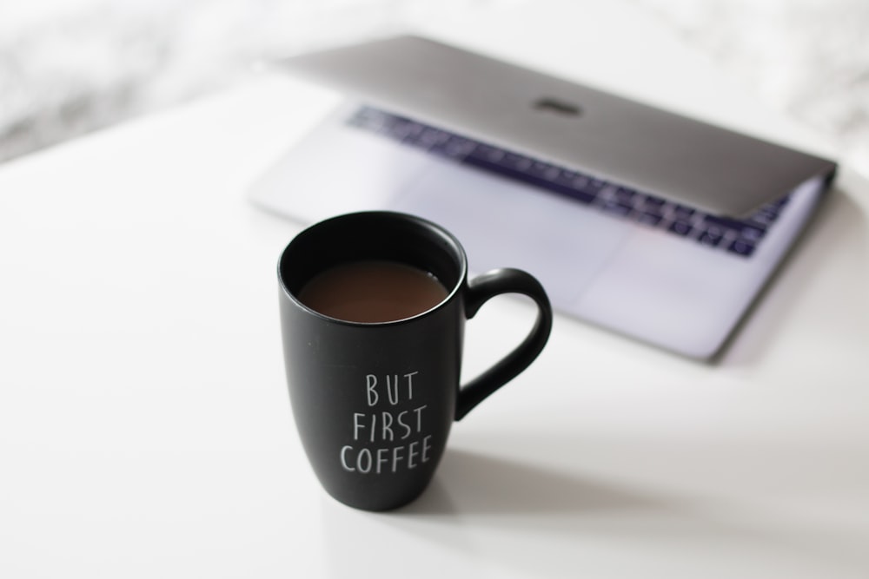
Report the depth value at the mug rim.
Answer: From the lens, the mug rim is about 640mm away.
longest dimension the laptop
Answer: The real-world length of the laptop comes to approximately 291mm.
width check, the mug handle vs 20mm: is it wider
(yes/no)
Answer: yes
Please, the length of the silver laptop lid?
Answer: Judging from the image, the silver laptop lid is about 304mm long.
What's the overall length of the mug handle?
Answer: A ruler laid along the mug handle would read about 67mm.
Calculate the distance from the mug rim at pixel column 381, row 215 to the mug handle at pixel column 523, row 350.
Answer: The straight-line distance between the mug rim at pixel column 381, row 215 and the mug handle at pixel column 523, row 350 is 86mm.
